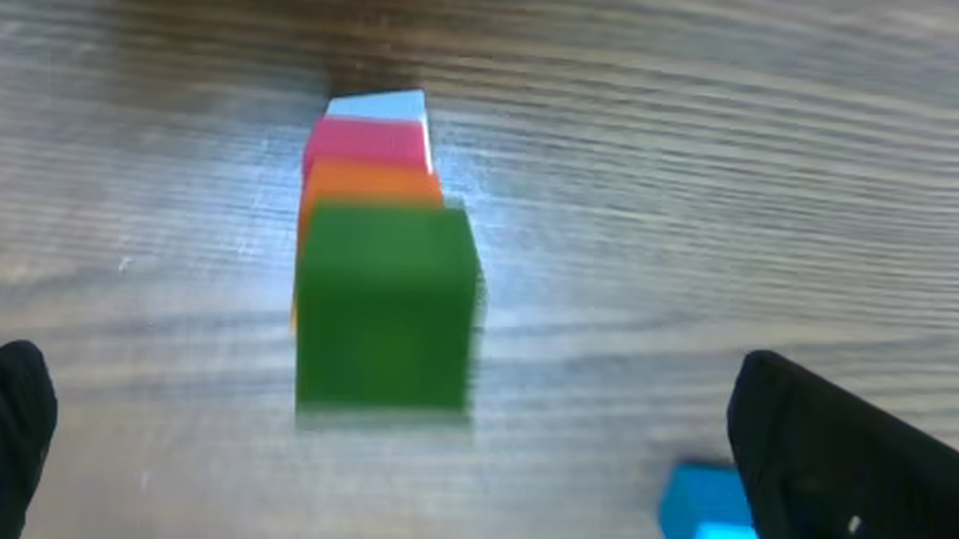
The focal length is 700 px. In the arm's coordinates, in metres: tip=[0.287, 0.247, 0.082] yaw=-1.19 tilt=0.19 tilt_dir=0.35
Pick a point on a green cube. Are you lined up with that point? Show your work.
Green cube: pixel (385, 310)
Going straight down, the gripper lands at: (389, 386)
Gap right in the picture ≈ -0.001 m
Gap up in the picture ≈ 0.014 m
Picture right, in the arm's axes = (cos(yaw), sin(yaw)) = (cos(-1.19), sin(-1.19)) = (0.372, -0.928)
Picture up, in the arm's axes = (-sin(yaw), cos(yaw)) = (0.928, 0.372)
Move = gap right × picture right + gap up × picture up = -0.001 × (0.372, -0.928) + 0.014 × (0.928, 0.372) = (0.013, 0.006) m
Goal = tip + move = (0.287, 0.247) + (0.013, 0.006) = (0.300, 0.253) m
Distance to move = √(0.013² + 0.006²) = 0.014 m
Lined up (within 0.02 m)? 0.014 < 0.02, so yes
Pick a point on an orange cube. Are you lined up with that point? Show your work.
Orange cube: pixel (372, 181)
Going straight down, the gripper lands at: (389, 386)
Gap right in the picture ≈ -0.004 m
Gap up in the picture ≈ 0.019 m
Picture right, in the arm's axes = (cos(yaw), sin(yaw)) = (cos(-1.19), sin(-1.19)) = (0.372, -0.928)
Picture up, in the arm's axes = (-sin(yaw), cos(yaw)) = (0.928, 0.372)
Move = gap right × picture right + gap up × picture up = -0.004 × (0.372, -0.928) + 0.019 × (0.928, 0.372) = (0.016, 0.011) m
Goal = tip + move = (0.287, 0.247) + (0.016, 0.011) = (0.303, 0.258) m
Distance to move = √(0.016² + 0.011²) = 0.019 m
Lined up (within 0.02 m)? 0.019 < 0.02, so yes
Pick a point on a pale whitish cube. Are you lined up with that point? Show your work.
Pale whitish cube: pixel (380, 109)
Going straight down, the gripper lands at: (389, 386)
Gap right in the picture ≈ -0.004 m
Gap up in the picture ≈ 0.021 m
Picture right, in the arm's axes = (cos(yaw), sin(yaw)) = (cos(-1.19), sin(-1.19)) = (0.372, -0.928)
Picture up, in the arm's axes = (-sin(yaw), cos(yaw)) = (0.928, 0.372)
Move = gap right × picture right + gap up × picture up = -0.004 × (0.372, -0.928) + 0.021 × (0.928, 0.372) = (0.018, 0.012) m
Goal = tip + move = (0.287, 0.247) + (0.018, 0.012) = (0.305, 0.259) m
Distance to move = √(0.018² + 0.012²) = 0.022 m
Lined up (within 0.02 m)? 0.022 ≥ 0.02, so no
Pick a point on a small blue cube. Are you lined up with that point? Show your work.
Small blue cube: pixel (703, 503)
Going straight down, the gripper lands at: (389, 386)
Gap right in the picture ≈ 0.100 m
Gap up in the picture ≈ -0.105 m
Picture right, in the arm's axes = (cos(yaw), sin(yaw)) = (cos(-1.19), sin(-1.19)) = (0.372, -0.928)
Picture up, in the arm's axes = (-sin(yaw), cos(yaw)) = (0.928, 0.372)
Move = gap right × picture right + gap up × picture up = 0.100 × (0.372, -0.928) + (-0.105) × (0.928, 0.372) = (-0.060, -0.132) m
Goal = tip + move = (0.287, 0.247) + (-0.060, -0.132) = (0.227, 0.115) m
Distance to move = √((-0.060)² + (-0.132)²) = 0.145 m
Lined up (within 0.02 m)? 0.145 ≥ 0.02, so no
